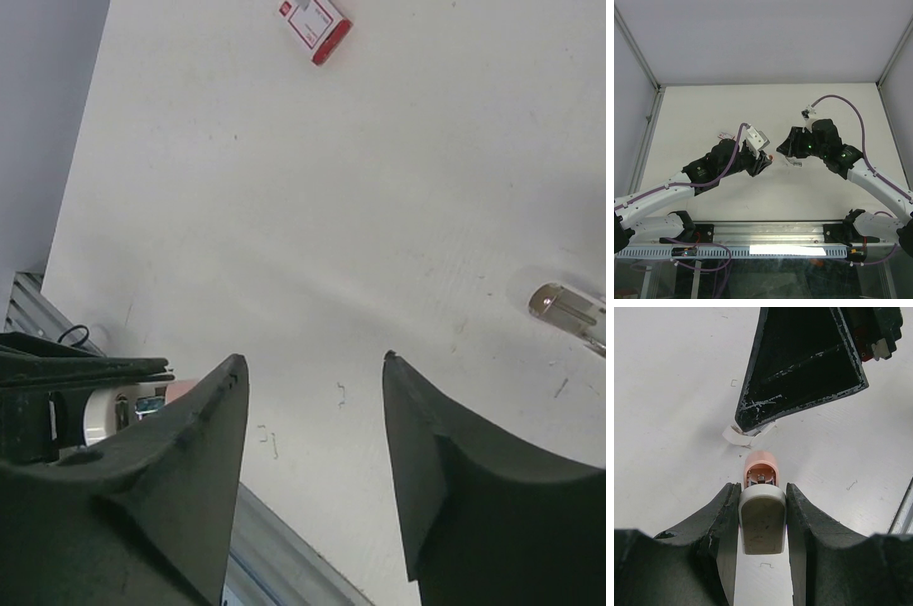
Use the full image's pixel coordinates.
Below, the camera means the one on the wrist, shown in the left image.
The camera depth at the table at <420, 151> is 0.329 m.
Comparing pixel <575, 402> with the red-and-white sleeve at <317, 28>, the object at greater depth is the red-and-white sleeve at <317, 28>.
Out of pixel <480, 546> and pixel <157, 250>, the one further from the camera is pixel <157, 250>.
The Euclidean distance from the red-and-white sleeve at <317, 28> to pixel <157, 250> measures 0.263 m.
From the look of it, pixel <87, 283> is 0.598 m from the camera.
Pixel <231, 427> is at a depth of 0.118 m.
The distance from the camera to pixel <475, 49> is 0.308 m.
The vector from pixel <480, 546> to the table at <420, 151> has a length of 0.305 m.
